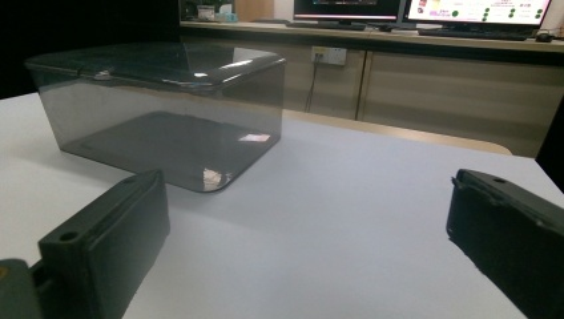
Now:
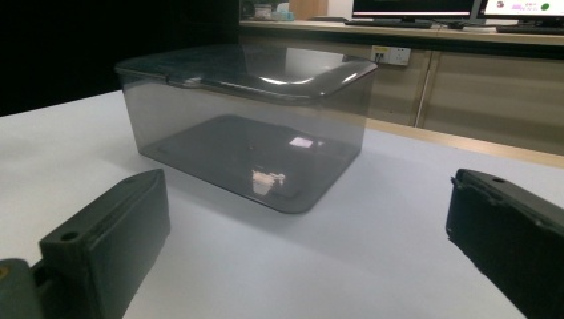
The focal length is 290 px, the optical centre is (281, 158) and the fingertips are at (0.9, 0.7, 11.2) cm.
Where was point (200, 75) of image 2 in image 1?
[111, 68]
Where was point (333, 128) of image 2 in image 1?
[242, 114]
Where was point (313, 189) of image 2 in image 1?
[227, 170]
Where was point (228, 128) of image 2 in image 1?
[154, 122]
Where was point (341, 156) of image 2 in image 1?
[257, 141]
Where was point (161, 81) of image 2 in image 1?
[75, 76]
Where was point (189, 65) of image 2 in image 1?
[102, 60]
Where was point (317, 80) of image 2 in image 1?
[221, 69]
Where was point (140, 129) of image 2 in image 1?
[59, 126]
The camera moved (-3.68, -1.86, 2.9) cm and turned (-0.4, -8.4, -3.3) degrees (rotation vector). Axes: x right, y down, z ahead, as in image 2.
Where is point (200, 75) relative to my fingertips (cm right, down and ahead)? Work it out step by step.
Match in image 1: (111, 68)
Lens distortion: small
Without the rotation = (111, 68) rotated by (0.4, 8.4, 3.3) degrees = (169, 64)
Shift in x = 169 − 200 = -31 px
Pixels from centre = 169 − 281 = -112 px
Depth = (focal length × move right − pixels from centre × move ahead) ÷ shift = (290 × (-3.68) − (-112) × 2.9) ÷ (-31) = (-1067.2 − (-324.8)) ÷ (-31) = -742.4 ÷ (-31) = 23.9 cm
Right of the camera = (x − centre x) × depth ÷ focal length = (200 − 281) × 23.9 ÷ 290 = -6.7 cm
Down from the camera = (y − centre y) × depth ÷ focal length = (75 − 158) × 23.9 ÷ 290 = -6.8 cm
From the fingertips = (right, down, depth) − fingertips = (-6.7, -6.8, 23.9) − (0.9, 0.7, 11.2) = (-7.6, -7.5, 12.7) cm
Between the fingers? no
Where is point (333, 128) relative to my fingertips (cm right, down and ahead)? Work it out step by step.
Match in image 1: (242, 114)
Lens distortion: small
Without the rotation = (242, 114) rotated by (0.4, 8.4, 3.3) degrees = (287, 111)
Shift in x = 287 − 333 = -46 px
Pixels from centre = 287 − 281 = 6 px
Depth = (focal length × move right − pixels from centre × move ahead) ÷ shift = (290 × (-3.68) − 6 × 2.9) ÷ (-46) = (-1067.2 − 17.4) ÷ (-46) = -1084.6 ÷ (-46) = 23.6 cm
Right of the camera = (x − centre x) × depth ÷ focal length = (333 − 281) × 23.6 ÷ 290 = 4.2 cm
Down from the camera = (y − centre y) × depth ÷ focal length = (128 − 158) × 23.6 ÷ 290 = -2.4 cm
From the fingertips = (right, down, depth) − fingertips = (4.2, -2.4, 23.6) − (0.9, 0.7, 11.2) = (3.3, -3.1, 12.4) cm
Between the fingers? no
